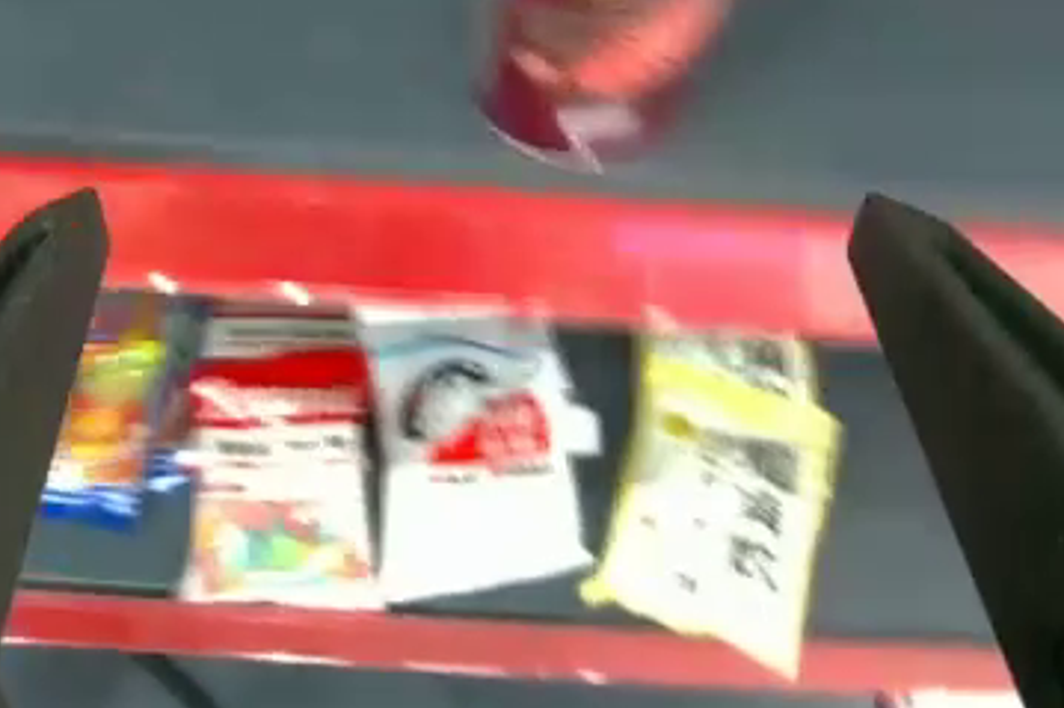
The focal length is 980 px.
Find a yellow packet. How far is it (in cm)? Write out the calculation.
Position in the image: (730, 469)
Endpoints: (622, 465), (826, 517)
Apparent size = √((826 − 622)² + (517 − 465)²) = 211 px
Actual size ≈ 13.8 cm
Depth = focal length × actual size / apparent size = 980 × 13.8 / 211 = 64.1 cm
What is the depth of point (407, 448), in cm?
65.5
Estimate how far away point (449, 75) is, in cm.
32.3
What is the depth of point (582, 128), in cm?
28.7
